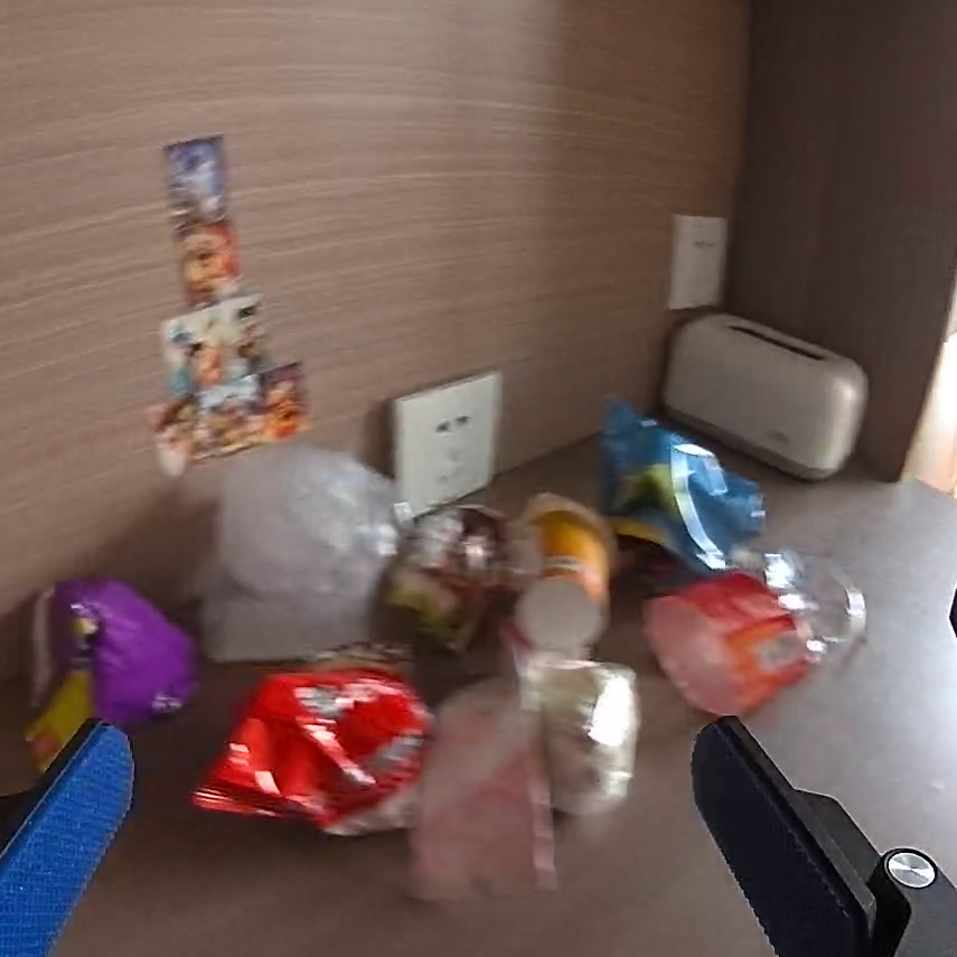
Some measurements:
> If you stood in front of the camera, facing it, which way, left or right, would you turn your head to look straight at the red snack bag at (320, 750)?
Right.
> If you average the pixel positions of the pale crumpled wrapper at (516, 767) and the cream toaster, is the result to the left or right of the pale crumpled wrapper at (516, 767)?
Right.
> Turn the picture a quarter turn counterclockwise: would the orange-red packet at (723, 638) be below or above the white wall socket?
Above.
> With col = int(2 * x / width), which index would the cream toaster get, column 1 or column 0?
Column 1.
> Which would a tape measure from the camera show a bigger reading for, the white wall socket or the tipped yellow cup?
The white wall socket.
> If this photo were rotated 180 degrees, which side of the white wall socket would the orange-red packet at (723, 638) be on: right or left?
Left.
